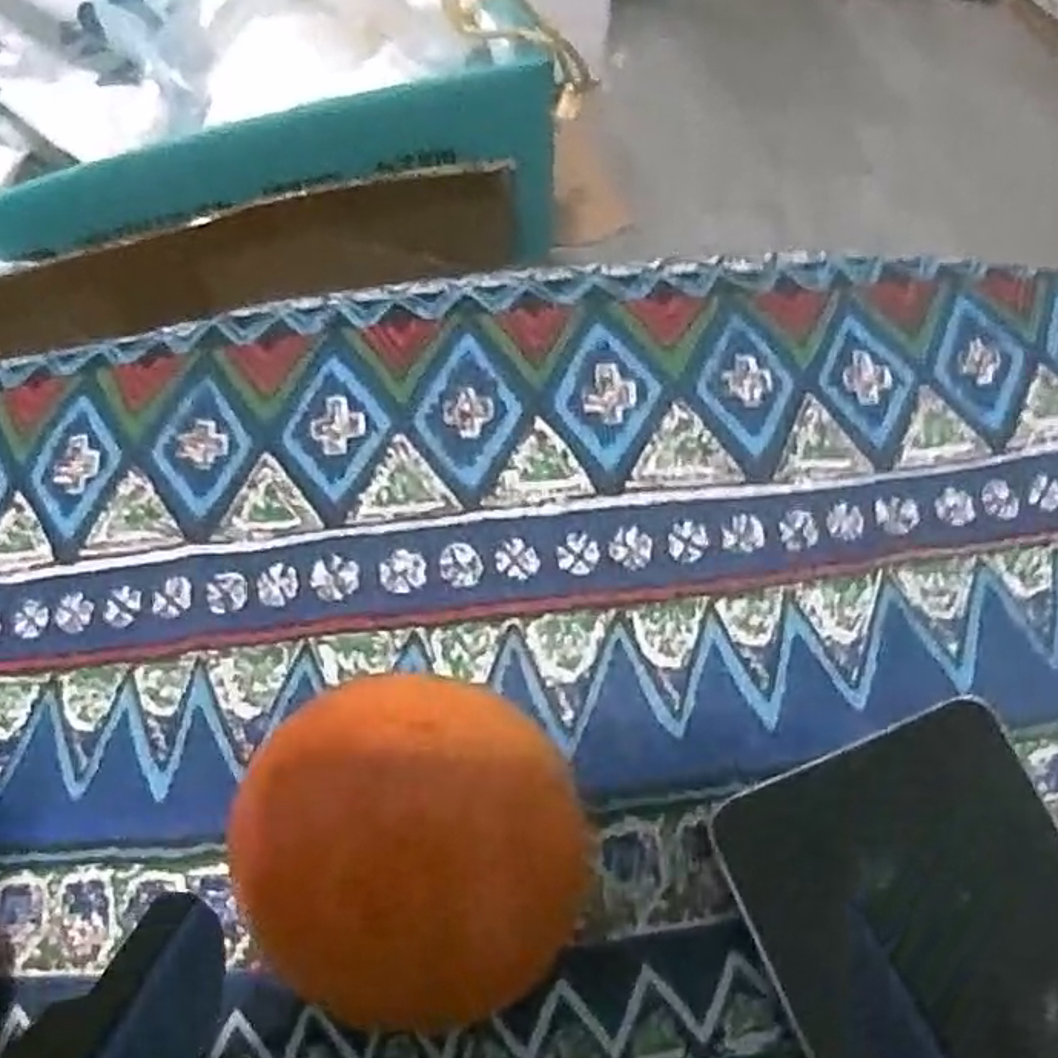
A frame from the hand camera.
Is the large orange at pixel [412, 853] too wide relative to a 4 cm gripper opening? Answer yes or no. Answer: Yes.
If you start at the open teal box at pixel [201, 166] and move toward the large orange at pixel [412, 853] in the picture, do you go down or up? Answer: Down.
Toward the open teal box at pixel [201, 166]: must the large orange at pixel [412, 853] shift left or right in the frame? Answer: Left.
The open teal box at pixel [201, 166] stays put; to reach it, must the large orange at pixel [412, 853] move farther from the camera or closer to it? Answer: Farther.
